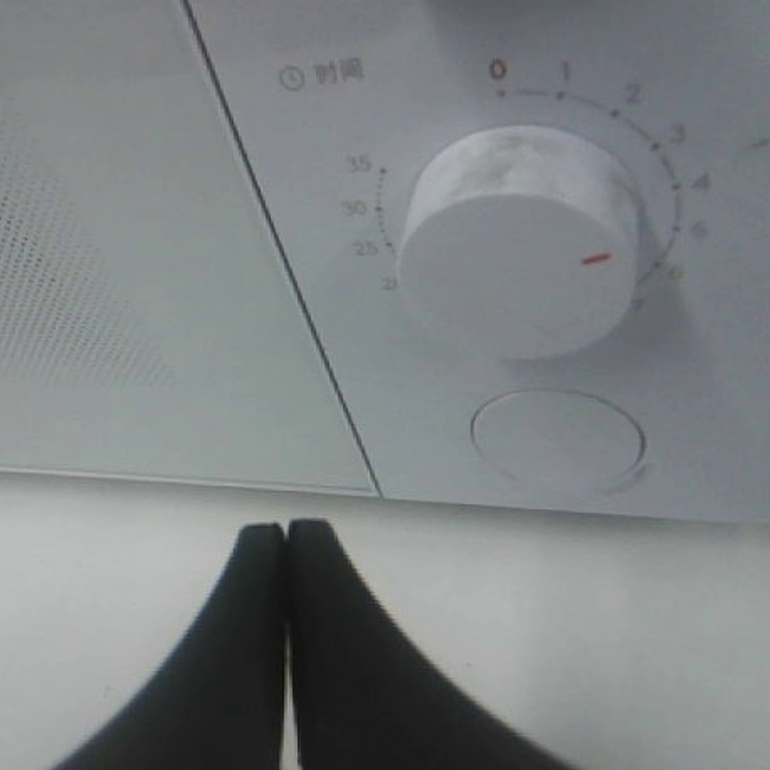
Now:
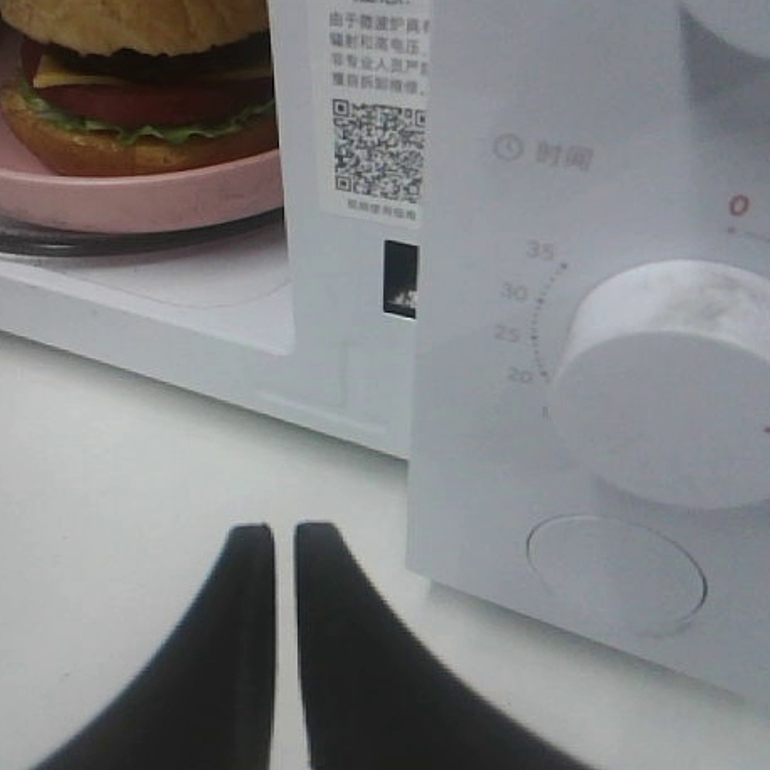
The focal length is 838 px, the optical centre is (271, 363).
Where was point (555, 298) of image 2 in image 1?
[391, 202]
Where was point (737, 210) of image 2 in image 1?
[498, 74]
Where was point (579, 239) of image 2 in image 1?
[384, 142]
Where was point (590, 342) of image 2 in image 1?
[412, 230]
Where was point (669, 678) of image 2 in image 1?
[660, 530]
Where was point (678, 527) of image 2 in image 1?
[588, 380]
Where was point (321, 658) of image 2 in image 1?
on the gripper
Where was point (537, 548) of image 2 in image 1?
[483, 440]
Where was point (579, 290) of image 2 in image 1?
[405, 188]
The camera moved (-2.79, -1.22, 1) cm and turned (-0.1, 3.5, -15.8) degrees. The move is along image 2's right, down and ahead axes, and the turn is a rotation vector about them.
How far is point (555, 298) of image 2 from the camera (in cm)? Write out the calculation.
In image 1: (391, 202)
Lens distortion: small
With the camera's turn undone = (391, 202) rotated by (0.1, -3.5, 15.8) degrees = (379, 233)
Parallax in x = 379 − 555 = -176 px
Pixels from centre = 379 − 271 = 108 px
Depth = (focal length × move right − pixels from centre × move ahead) ÷ parallax = (838 × (-2.79) − 108 × 1) ÷ (-176) = (-2338.02 − 108) ÷ (-176) = -2446.02 ÷ (-176) = 13.9 cm
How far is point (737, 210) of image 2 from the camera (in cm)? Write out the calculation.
In image 1: (498, 74)
Lens distortion: small
With the camera's turn undone = (498, 74) rotated by (0.1, -3.5, 15.8) degrees = (513, 142)
Parallax in x = 513 − 737 = -224 px
Pixels from centre = 513 − 271 = 242 px
Depth = (focal length × move right − pixels from centre × move ahead) ÷ parallax = (838 × (-2.79) − 242 × 1) ÷ (-224) = (-2338.02 − 242) ÷ (-224) = -2580.02 ÷ (-224) = 11.5 cm
